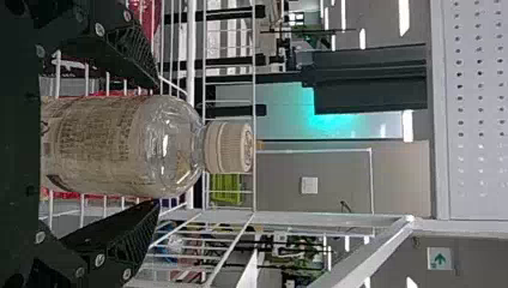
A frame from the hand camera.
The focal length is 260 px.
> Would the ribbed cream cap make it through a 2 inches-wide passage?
yes
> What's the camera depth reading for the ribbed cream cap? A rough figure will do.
6 inches
